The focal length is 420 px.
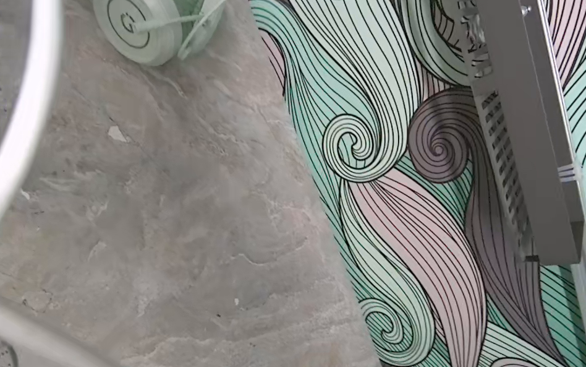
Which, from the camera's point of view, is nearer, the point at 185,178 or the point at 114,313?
the point at 114,313

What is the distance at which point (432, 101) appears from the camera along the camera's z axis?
616 mm

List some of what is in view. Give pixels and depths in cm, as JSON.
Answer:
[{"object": "green headset", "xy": [142, 15], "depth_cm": 45.3}]

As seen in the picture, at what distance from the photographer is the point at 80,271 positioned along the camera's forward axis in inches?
16.89

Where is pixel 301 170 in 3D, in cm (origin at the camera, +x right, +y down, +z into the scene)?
(1.8, -2.0, 72.9)

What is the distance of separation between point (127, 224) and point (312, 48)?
398mm

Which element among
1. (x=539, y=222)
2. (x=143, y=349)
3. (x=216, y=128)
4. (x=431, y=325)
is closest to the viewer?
(x=539, y=222)

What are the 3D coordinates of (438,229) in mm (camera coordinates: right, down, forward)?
(241, 71, 670)

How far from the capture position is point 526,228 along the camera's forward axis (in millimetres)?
442

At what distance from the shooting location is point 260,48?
707 mm

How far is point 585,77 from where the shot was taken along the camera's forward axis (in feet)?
1.623

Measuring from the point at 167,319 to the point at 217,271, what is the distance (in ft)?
0.295

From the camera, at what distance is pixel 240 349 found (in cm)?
56.0

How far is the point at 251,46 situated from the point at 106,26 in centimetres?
25.6

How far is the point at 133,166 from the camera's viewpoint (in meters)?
0.495

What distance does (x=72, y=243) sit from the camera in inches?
16.91

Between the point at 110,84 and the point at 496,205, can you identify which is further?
the point at 496,205

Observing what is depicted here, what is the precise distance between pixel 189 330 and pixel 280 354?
166 millimetres
